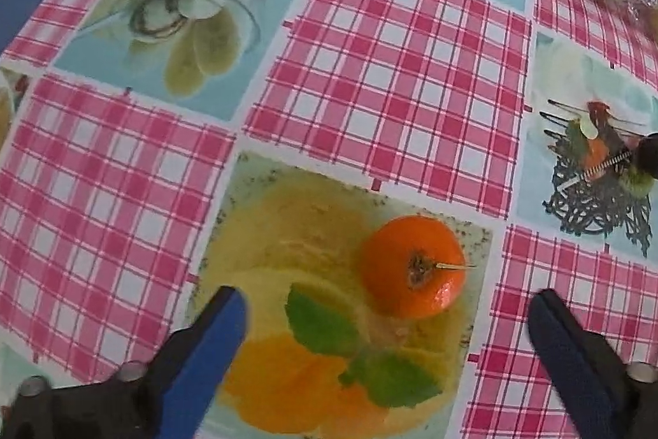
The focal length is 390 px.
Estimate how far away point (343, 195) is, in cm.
16.0
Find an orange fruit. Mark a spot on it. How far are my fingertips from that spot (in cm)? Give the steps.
Where the fingertips would meet: at (383, 282), depth ≈ 13.1 cm
Orange fruit: at (400, 257), depth ≈ 12.7 cm
Ahead = object depth - fingertip depth = 12.7 - 13.1 = -0.4 cm
Right of the fingertips ≈ 0.6 cm
Down from the fingertips ≈ -1.0 cm
Total distance = √(ahead² + right² + down²) = √((-0.4)² + 0.6² + (-1.0)²) = 1.2 cm
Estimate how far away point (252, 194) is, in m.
0.152
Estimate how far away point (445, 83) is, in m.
0.186
